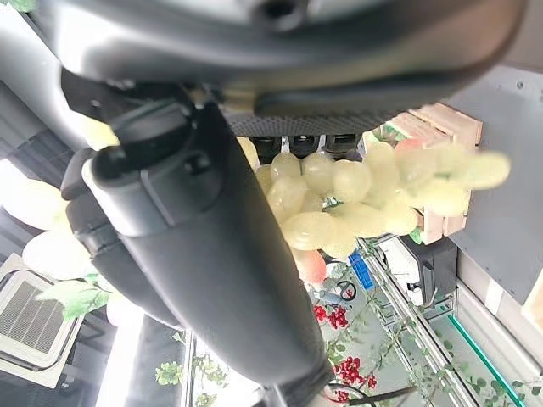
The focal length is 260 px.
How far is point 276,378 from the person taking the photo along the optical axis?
0.086m

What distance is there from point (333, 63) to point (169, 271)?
0.058 m

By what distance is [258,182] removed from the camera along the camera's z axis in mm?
70

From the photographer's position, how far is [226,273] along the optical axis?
6.4cm

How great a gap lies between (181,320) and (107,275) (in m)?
0.053

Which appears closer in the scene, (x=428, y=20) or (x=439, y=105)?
(x=428, y=20)

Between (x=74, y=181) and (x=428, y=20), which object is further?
(x=74, y=181)

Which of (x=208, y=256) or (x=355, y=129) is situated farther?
(x=355, y=129)

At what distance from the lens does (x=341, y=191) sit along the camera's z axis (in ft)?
0.362

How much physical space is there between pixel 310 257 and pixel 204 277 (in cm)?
5.5

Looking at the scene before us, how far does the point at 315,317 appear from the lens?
97mm

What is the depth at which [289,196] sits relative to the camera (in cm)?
11.5

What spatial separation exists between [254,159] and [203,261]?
0.221ft

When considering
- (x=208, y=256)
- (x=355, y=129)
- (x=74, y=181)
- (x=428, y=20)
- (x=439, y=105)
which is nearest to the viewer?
(x=428, y=20)

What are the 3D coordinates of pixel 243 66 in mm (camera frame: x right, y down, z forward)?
(-5, -25, 44)

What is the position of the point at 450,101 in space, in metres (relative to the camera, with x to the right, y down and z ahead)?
(0.409, -0.251, 0.581)

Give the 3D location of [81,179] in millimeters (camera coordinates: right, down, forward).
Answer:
(-88, -15, 117)

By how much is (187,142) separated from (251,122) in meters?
0.036

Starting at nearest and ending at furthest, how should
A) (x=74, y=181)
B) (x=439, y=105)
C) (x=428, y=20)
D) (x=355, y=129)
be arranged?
(x=428, y=20) → (x=355, y=129) → (x=74, y=181) → (x=439, y=105)

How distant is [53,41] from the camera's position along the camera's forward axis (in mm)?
40

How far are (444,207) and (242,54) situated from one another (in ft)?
0.356

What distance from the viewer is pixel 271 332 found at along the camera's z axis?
77 mm

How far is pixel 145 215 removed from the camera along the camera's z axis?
0.056 meters
